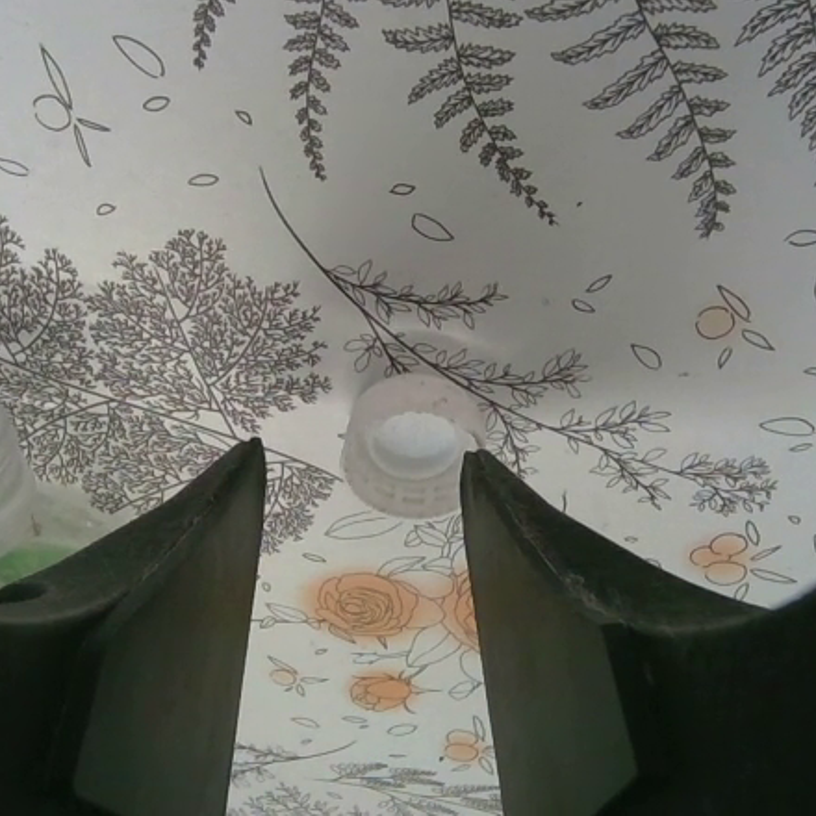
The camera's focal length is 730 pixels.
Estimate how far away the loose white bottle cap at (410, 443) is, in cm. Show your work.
Real span ≈ 3.3 cm
Edges: (384, 510), (437, 377)
Span in the image = √((437 − 384)² + (510 − 377)²) = 143 px
Distance = focal length × real span / span in the image = 730 × 3.3 / 143 = 16.8 cm
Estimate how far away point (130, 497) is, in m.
0.185
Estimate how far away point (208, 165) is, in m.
0.136
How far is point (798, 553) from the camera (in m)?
0.172
